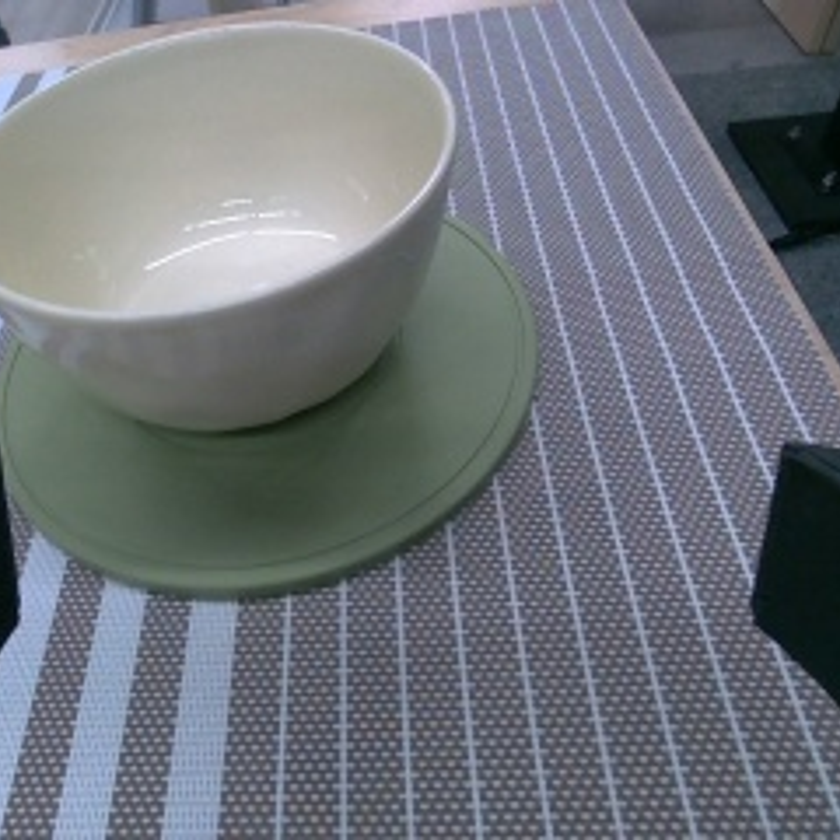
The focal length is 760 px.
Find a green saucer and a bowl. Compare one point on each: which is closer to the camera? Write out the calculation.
Green saucer: at (404, 474), depth: about 19.0 cm
Bowl: at (204, 218), depth: about 24.2 cm
Comparison: 19.0 < 24.2
Answer: green saucer
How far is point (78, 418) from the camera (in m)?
0.218
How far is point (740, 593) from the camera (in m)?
0.164
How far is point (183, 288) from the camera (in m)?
0.233
